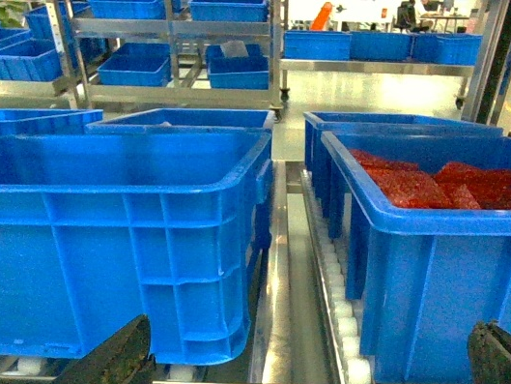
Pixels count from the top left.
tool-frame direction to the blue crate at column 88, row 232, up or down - down
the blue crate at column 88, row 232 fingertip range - 25.2cm
